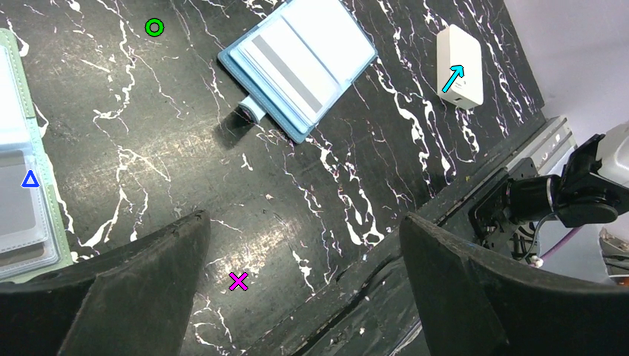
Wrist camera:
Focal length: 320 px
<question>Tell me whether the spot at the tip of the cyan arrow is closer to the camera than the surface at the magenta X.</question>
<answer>No.</answer>
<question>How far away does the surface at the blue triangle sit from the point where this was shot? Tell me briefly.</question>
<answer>18.6 cm or so.</answer>
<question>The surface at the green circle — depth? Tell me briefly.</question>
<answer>Close to 25.1 cm.</answer>
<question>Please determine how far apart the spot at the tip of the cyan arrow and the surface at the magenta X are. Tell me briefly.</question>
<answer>Looks like 39.1 cm.</answer>
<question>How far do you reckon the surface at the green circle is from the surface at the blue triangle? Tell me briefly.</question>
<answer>Close to 14.3 cm.</answer>
